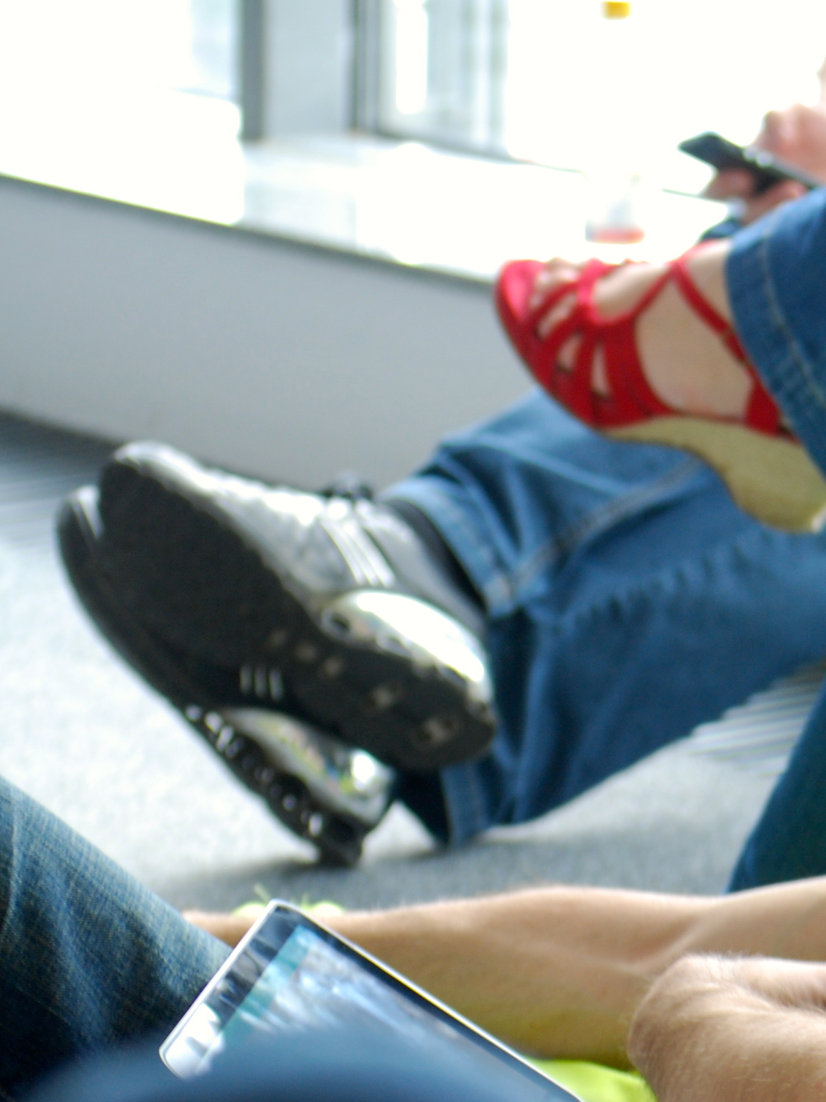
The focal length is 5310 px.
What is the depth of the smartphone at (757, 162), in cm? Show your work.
Opposite edges: (700, 133), (812, 189)
Actual size across the line of sight ~ 8.6 cm
Apparent size = sqrt((812 - 700)**2 + (189 - 133)**2) = 125 px
Distance from the camera = focal length * actual size / apparent size = 5310 * 8.6 / 125 = 365.3 cm
